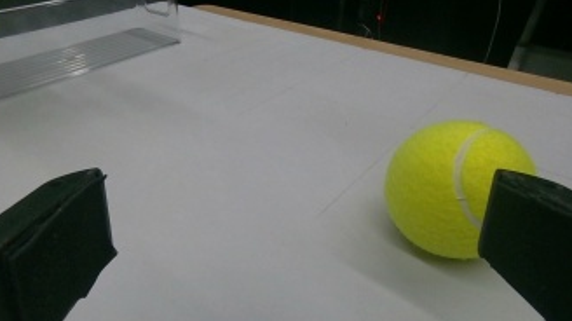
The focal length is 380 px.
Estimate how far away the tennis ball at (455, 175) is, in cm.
16.8
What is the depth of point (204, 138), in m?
0.28
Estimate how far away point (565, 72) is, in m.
1.28
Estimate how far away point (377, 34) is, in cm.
183.0
